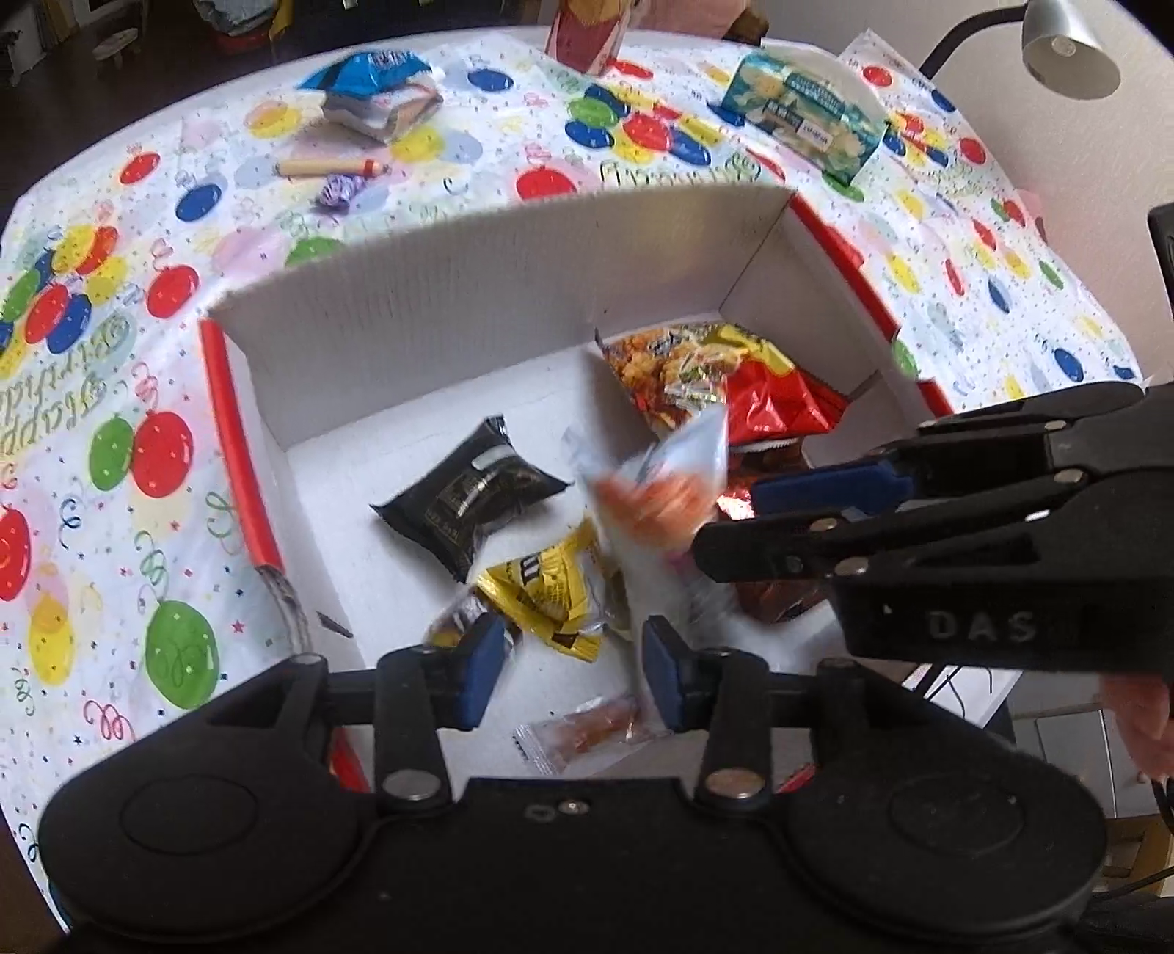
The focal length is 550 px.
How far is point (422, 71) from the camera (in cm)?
31.6
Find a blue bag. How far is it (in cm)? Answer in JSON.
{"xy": [372, 86], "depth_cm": 27.7}
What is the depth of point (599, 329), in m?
0.292
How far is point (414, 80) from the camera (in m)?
0.332
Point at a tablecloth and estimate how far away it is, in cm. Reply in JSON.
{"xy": [111, 441], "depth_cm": 21.9}
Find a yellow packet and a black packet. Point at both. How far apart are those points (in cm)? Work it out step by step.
Yellow packet: at (547, 588), depth ≈ 20.9 cm
Black packet: at (470, 503), depth ≈ 22.3 cm
Offset across the image ≈ 4.6 cm
Depth offset = 22.3 - 20.9 = 1.4 cm
Straight-line distance = √(offset across the image² + depth offset²) = √(4.6² + 1.4²) = 4.8 cm
